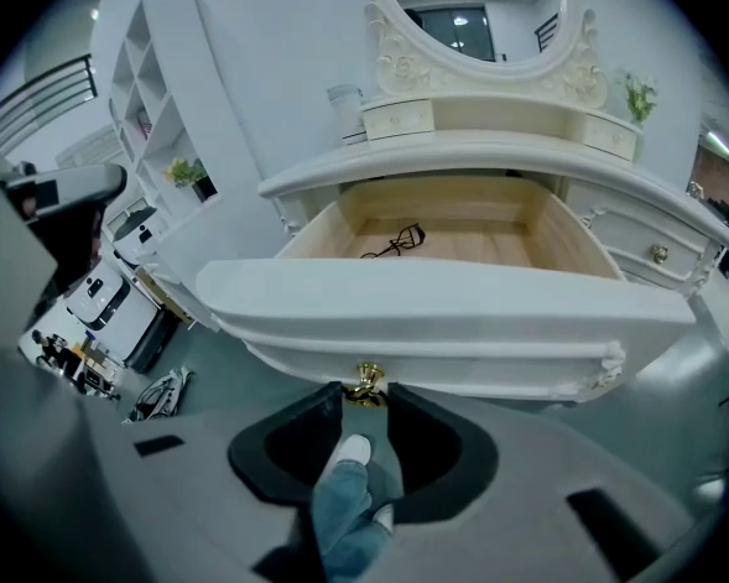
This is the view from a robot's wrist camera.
Q1. What's the camera's distance to the spot at [385, 449] (m)? No need to be exact. Format: JSON
A1. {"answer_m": 0.54}

Q2. camera to the spot at [326, 196] distance pls
In m, please. No need to be exact. Format: JSON
A2. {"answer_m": 0.31}

Q3. Is it more than 0.09 m from the camera to the spot at [388, 164]? Format: JSON
A3. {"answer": true}

Q4. From the camera, how far is the spot at [465, 246] (m)? No need to be exact. Format: JSON
A4. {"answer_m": 0.25}

Q5. Let me know the depth of the spot at [435, 150]. In m, please. No need to be exact. Format: JSON
A5. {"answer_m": 0.17}

Q6. Of the spot at [459, 167] and the spot at [422, 196], which is a longer way from the camera? Format: JSON
A6. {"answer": "spot at [422, 196]"}

Q7. Report the point-to-point distance between the spot at [422, 196] and the spot at [388, 164]. In m, please. No need to be exact. Format: JSON
A7. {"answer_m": 0.12}

